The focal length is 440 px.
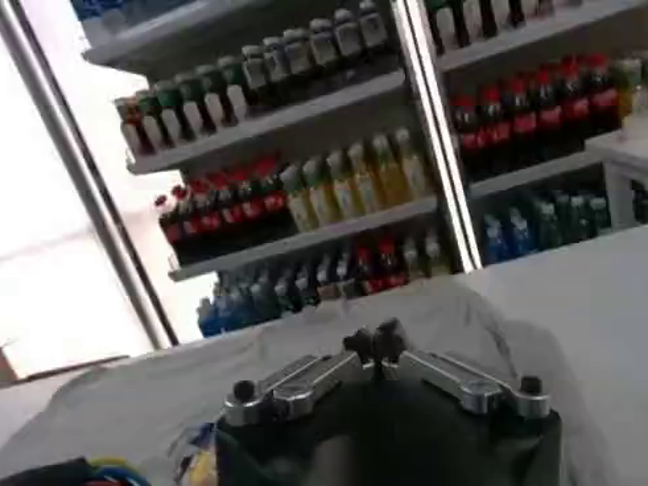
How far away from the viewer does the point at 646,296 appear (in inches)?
14.12

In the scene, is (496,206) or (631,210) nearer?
(631,210)

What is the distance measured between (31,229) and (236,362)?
2253mm

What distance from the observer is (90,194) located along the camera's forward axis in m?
2.144

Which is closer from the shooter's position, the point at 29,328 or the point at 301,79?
the point at 301,79

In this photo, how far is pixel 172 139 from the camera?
1.380m

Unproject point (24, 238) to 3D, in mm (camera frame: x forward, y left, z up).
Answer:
(2324, 1502, 22)

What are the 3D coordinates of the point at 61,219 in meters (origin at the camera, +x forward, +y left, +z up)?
(2.250, 1.281, 0.111)

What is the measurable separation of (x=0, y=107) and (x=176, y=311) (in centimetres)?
121.3

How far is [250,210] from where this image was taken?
1358 mm

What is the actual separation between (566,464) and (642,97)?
1.194m

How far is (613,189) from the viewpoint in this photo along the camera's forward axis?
979mm

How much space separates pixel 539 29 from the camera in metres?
1.072

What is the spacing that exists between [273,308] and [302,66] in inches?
29.10

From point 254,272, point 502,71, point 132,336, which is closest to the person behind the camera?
point 502,71

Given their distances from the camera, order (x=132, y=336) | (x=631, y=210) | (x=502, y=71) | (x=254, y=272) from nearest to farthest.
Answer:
(x=631, y=210) < (x=502, y=71) < (x=254, y=272) < (x=132, y=336)

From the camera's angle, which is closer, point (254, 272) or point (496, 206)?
point (496, 206)

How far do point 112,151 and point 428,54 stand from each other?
1597mm

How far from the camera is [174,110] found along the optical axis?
135.7 centimetres

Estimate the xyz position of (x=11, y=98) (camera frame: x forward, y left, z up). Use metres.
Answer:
(2.105, 1.408, 0.651)

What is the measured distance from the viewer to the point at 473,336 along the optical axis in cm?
39.5

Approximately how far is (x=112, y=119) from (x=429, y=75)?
1.562 m

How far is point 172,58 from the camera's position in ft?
5.110
